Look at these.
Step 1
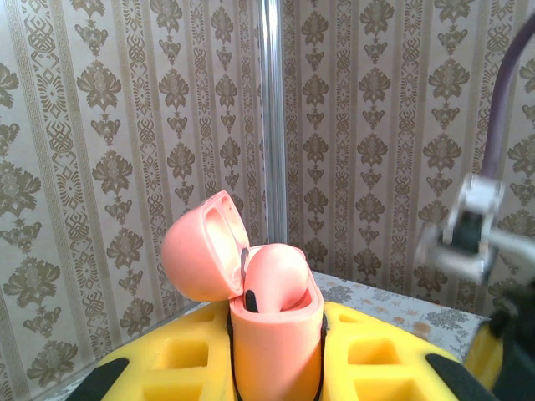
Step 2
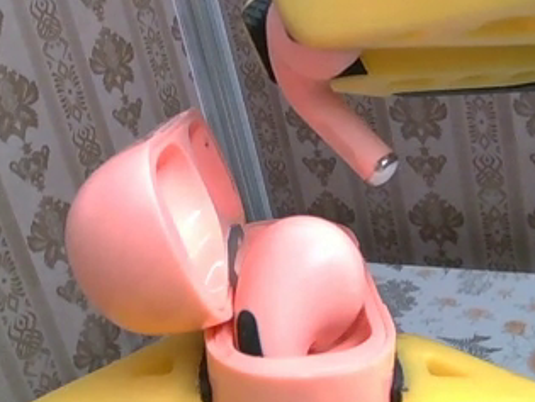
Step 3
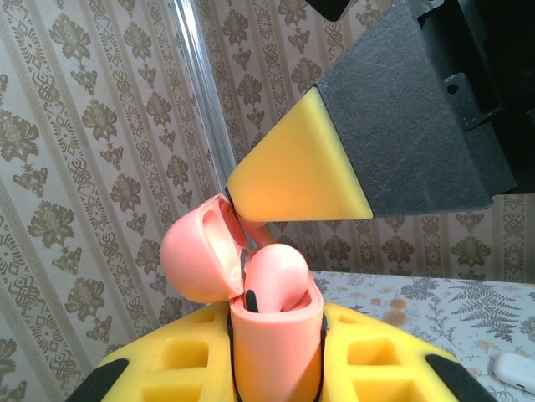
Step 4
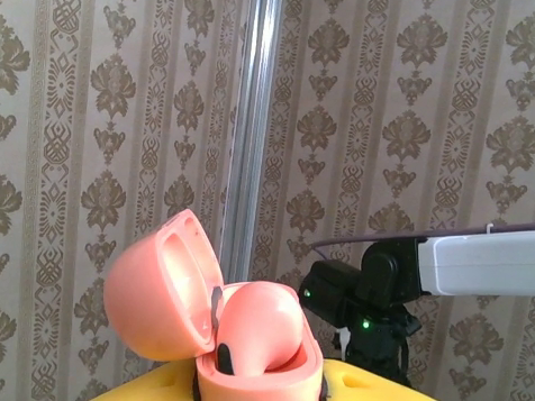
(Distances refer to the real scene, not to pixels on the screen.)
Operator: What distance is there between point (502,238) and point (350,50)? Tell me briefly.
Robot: ~411 millimeters
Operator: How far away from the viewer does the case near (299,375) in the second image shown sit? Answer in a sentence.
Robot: That's 65 millimeters.
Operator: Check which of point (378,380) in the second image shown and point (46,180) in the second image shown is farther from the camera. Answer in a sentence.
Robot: Point (46,180) in the second image shown is the more distant one.
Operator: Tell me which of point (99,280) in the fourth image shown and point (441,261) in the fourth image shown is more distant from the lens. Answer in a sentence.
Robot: The more distant is point (99,280) in the fourth image shown.
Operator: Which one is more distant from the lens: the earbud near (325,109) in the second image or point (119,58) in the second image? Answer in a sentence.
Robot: My answer is point (119,58) in the second image.
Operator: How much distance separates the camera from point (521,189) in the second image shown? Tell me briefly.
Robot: Looks like 721 millimeters.
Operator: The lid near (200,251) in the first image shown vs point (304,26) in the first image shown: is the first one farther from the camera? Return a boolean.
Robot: false
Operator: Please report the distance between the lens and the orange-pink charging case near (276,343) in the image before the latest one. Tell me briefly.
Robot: Somewhere near 64 millimeters.
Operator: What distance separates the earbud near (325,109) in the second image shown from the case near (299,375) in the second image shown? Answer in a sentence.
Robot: That's roughly 46 millimeters.
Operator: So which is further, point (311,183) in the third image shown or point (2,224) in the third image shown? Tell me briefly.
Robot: Point (2,224) in the third image shown, I'd say.
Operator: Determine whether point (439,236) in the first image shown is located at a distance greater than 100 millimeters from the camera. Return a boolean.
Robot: true
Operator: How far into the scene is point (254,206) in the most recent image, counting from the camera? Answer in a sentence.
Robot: It's roughly 766 millimeters from the lens.
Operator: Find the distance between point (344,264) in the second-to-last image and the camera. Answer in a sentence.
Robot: The camera is 805 millimeters from point (344,264) in the second-to-last image.
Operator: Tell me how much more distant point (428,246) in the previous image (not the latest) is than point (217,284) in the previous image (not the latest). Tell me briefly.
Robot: 626 millimeters more distance.
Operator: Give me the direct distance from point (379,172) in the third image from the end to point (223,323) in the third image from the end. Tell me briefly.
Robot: approx 35 millimeters
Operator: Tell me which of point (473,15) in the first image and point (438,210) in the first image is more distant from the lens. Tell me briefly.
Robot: Looks like point (438,210) in the first image.
